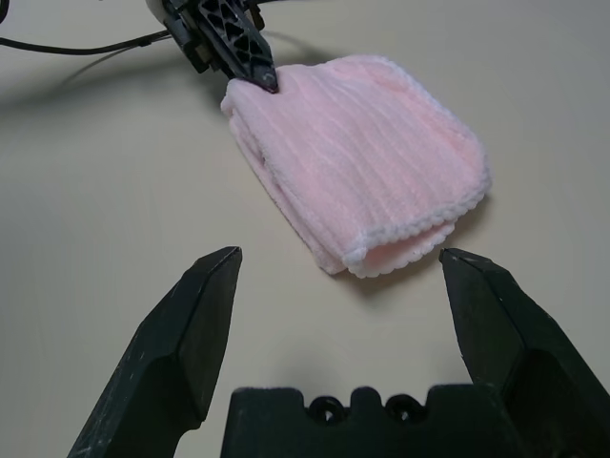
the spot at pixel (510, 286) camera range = 93 mm
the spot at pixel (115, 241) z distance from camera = 225 mm
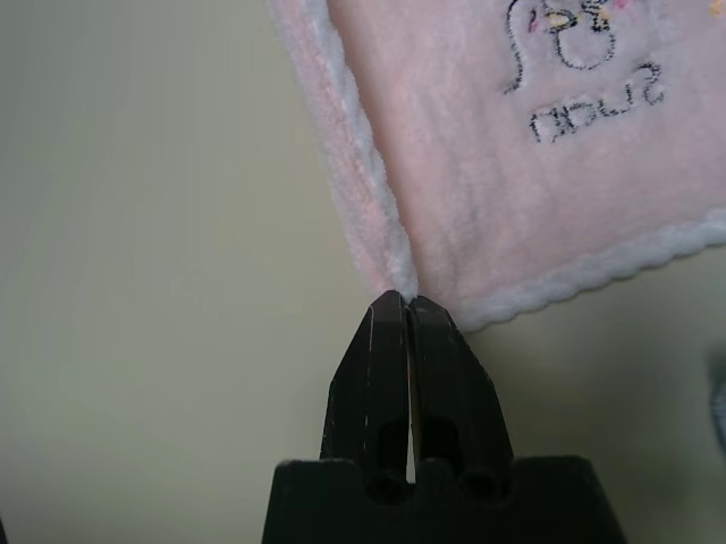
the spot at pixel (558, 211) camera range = 133 mm
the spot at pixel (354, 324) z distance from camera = 149 mm
